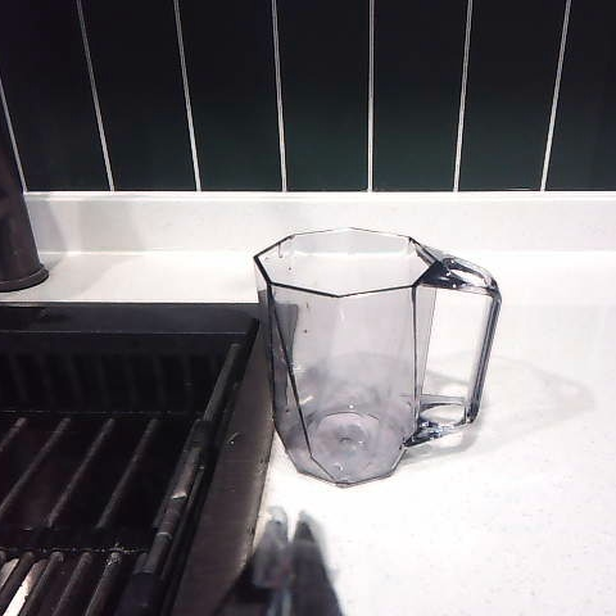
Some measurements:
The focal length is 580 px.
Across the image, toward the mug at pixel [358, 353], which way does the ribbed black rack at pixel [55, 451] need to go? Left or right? right
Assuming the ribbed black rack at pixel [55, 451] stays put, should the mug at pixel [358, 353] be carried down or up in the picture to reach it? down
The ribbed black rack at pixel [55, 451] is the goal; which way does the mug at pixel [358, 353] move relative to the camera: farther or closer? farther
